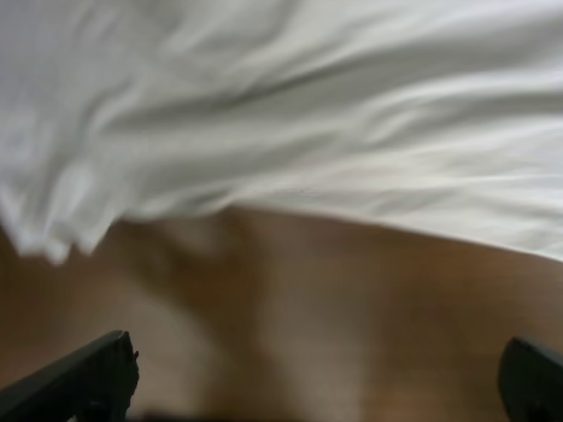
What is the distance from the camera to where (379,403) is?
400mm

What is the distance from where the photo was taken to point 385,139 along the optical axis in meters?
0.254

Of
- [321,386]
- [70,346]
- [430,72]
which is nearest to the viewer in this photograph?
[430,72]

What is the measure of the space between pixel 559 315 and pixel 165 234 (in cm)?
34.0

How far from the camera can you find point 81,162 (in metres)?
0.375

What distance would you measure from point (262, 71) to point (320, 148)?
6.5 centimetres

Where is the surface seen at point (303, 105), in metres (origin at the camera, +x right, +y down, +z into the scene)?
(0.015, -0.072, 0.265)

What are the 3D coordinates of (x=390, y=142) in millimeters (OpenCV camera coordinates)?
(72, -45, 255)

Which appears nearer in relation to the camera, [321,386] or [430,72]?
[430,72]

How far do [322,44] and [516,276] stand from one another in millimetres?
211

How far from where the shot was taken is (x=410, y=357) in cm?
35.0

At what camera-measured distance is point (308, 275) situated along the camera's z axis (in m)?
0.343

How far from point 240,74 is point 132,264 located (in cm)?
25.3

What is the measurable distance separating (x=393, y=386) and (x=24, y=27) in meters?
0.447

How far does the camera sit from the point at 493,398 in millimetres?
338

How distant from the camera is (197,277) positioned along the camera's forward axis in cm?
40.0

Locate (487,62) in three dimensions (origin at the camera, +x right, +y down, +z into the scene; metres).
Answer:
(0.116, -0.084, 0.209)

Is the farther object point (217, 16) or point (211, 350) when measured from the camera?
point (211, 350)

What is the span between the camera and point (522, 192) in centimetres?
23.7

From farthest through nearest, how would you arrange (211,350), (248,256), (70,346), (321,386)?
(70,346), (211,350), (321,386), (248,256)

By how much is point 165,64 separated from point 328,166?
139 mm

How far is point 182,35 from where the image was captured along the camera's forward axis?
0.273 m

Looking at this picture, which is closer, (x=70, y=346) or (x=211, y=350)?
(x=211, y=350)
